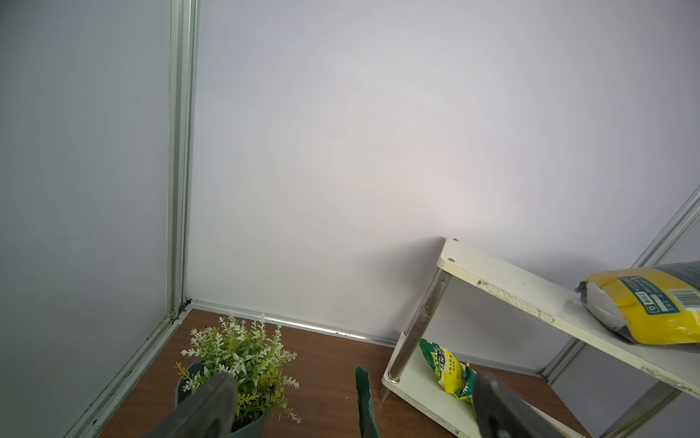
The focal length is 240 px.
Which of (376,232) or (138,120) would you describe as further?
(376,232)

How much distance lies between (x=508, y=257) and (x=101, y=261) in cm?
83.1

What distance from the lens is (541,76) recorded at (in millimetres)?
490

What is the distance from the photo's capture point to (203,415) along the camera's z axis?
0.073 metres

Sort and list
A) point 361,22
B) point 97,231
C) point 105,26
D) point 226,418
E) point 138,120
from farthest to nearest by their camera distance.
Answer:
1. point 361,22
2. point 138,120
3. point 97,231
4. point 105,26
5. point 226,418

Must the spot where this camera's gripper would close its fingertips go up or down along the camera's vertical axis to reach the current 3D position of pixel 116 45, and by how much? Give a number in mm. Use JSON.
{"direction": "up", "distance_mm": 284}

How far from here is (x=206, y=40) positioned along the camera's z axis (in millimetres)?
441

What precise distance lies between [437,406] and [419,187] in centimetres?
43.6

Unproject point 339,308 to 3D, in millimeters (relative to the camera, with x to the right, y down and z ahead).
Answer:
(-29, 187, 676)

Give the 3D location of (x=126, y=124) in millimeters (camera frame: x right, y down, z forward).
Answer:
(-331, -154, 363)

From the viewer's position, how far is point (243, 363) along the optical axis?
1.056ft

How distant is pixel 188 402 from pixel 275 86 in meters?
0.518

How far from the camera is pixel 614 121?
0.529m

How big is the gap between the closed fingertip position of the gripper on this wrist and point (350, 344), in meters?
0.602

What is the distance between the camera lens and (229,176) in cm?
53.2

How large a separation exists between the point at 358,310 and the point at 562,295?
0.451 meters

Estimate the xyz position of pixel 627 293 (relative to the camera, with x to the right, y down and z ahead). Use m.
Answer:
(0.444, 0.084, 0.393)

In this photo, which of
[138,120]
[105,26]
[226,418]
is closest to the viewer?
[226,418]

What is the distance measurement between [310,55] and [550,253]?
716 millimetres

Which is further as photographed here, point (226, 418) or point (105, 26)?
point (105, 26)

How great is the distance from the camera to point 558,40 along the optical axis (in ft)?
1.541

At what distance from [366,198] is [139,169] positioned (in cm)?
41.9

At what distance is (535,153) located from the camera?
0.545m

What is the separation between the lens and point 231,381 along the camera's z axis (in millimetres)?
92

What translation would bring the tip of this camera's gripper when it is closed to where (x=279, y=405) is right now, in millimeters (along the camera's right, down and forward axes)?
(-101, 172, 251)

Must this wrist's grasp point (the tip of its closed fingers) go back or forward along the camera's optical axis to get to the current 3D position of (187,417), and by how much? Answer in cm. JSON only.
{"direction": "back", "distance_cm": 2.8}

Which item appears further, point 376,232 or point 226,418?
point 376,232
